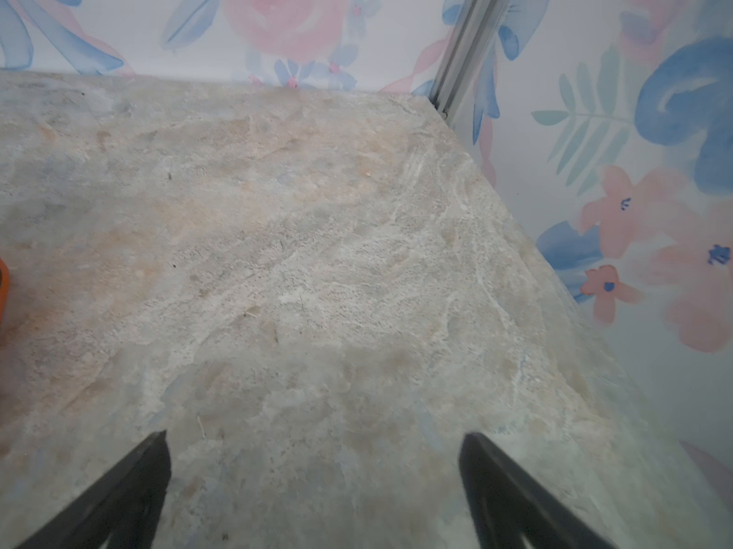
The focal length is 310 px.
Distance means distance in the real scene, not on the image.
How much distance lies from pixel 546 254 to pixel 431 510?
286 millimetres

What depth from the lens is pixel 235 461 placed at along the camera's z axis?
143 mm

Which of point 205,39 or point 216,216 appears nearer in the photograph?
point 216,216

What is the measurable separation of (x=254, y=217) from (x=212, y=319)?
3.47 inches

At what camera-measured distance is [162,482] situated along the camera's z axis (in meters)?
0.083

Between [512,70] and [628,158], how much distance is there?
0.169 m

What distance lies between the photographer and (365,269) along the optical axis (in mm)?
235

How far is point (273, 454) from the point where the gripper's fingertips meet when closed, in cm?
7.3

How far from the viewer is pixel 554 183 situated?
35.1 cm

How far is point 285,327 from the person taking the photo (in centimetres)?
19.0

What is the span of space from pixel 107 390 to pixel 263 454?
0.087 m

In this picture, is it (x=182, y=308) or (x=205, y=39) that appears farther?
(x=205, y=39)

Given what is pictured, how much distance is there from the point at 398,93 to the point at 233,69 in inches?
9.03

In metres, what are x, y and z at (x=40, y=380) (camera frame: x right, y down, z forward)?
(-0.166, 0.051, 0.132)

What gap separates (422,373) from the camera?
19.9 centimetres

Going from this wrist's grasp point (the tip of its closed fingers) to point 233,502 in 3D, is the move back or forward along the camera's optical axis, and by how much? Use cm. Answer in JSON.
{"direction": "forward", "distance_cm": 4.1}

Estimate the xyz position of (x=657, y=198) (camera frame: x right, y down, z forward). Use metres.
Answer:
(0.220, -0.055, 0.278)

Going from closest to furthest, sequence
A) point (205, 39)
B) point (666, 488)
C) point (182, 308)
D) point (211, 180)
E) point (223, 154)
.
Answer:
point (182, 308) → point (666, 488) → point (211, 180) → point (223, 154) → point (205, 39)

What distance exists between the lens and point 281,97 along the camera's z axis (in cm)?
34.7

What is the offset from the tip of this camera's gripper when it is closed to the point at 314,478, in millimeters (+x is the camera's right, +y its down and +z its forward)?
(-10, 44, 57)

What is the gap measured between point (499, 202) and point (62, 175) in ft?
1.259

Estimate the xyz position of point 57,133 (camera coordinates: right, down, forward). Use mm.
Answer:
(-269, -116, 229)

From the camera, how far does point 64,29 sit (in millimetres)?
280

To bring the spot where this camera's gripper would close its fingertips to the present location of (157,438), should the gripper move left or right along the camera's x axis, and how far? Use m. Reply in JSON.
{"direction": "left", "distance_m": 0.044}

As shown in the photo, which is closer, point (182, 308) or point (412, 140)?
point (182, 308)

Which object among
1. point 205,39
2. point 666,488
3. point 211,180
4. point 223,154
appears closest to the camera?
point 666,488

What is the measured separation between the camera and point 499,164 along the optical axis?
0.412 meters
